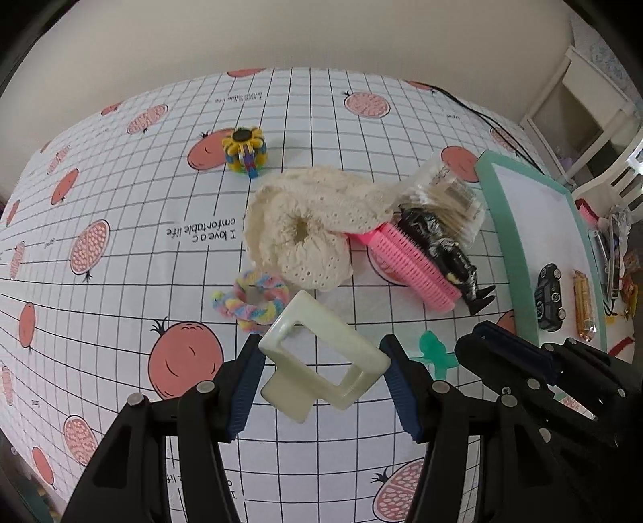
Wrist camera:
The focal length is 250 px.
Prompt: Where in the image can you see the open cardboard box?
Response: not in frame

